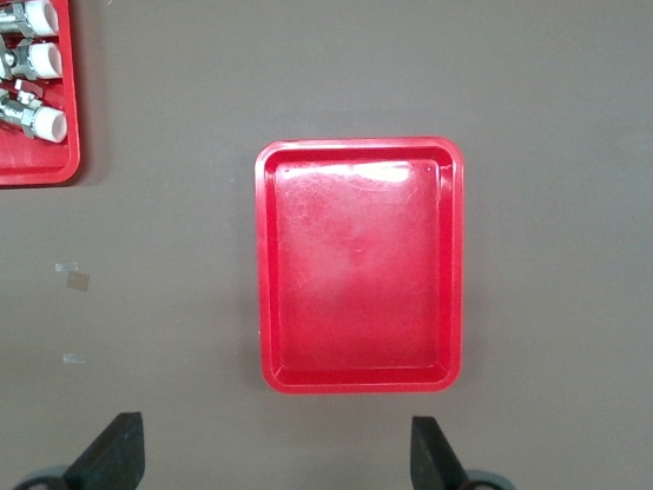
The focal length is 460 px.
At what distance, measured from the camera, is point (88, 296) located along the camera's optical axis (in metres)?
0.621

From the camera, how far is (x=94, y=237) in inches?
24.22

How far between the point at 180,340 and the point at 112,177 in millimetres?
243

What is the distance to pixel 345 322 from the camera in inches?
24.72

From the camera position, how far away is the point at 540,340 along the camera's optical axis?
0.633 meters

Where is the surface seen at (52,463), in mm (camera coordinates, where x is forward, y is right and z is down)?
(640, -402, 321)

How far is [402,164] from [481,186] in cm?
11.0

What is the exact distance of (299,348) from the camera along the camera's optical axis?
63.1cm

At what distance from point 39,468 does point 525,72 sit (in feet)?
2.874

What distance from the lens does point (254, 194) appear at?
613 mm

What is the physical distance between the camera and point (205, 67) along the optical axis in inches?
23.58

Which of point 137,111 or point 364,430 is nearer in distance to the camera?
point 137,111

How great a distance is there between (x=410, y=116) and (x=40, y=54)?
0.469 m

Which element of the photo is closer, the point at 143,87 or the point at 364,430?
the point at 143,87

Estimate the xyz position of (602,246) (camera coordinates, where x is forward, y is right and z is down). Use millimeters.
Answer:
(623, 373, 3)

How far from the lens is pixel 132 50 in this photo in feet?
1.955

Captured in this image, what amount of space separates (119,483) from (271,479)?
1.925 feet

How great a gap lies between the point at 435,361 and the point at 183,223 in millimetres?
395

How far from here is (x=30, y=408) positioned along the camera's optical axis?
2.077ft

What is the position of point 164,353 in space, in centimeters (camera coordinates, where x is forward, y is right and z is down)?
(62.9, -22.8, 15.4)

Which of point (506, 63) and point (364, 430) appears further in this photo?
point (364, 430)
